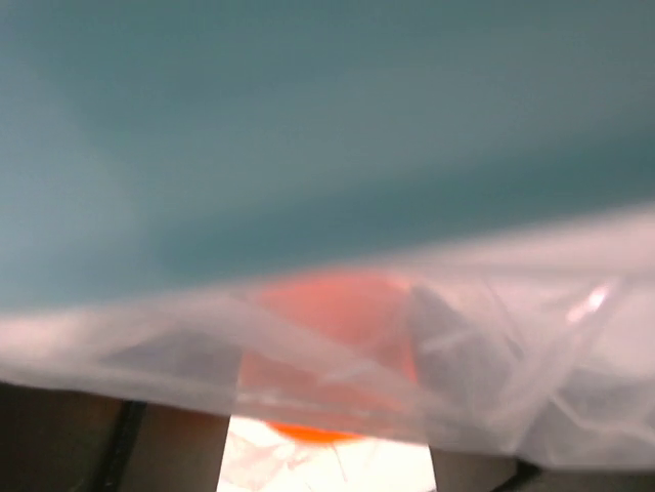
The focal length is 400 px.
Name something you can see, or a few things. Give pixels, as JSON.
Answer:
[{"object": "orange ball", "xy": [328, 319]}]

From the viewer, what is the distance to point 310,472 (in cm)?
24.7

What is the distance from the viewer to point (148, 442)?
0.071m

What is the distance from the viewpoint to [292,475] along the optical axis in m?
0.242

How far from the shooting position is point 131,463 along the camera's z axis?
70 millimetres

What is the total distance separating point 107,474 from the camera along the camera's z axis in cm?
6.5

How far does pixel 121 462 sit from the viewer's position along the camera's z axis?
6.8 cm

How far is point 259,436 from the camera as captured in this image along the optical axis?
0.222 m
